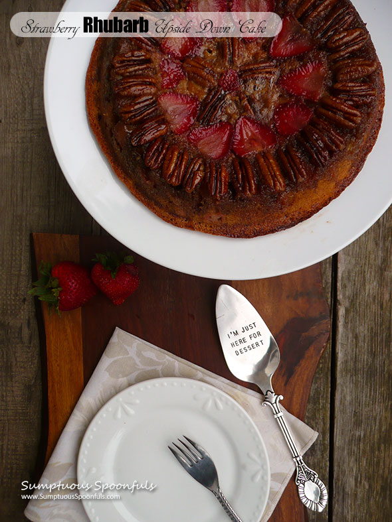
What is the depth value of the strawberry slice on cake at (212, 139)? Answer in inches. 22
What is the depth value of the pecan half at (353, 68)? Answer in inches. 22
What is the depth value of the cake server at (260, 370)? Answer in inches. 27
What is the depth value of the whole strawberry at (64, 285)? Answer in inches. 26
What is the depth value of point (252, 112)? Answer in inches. 22
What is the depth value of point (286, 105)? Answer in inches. 22
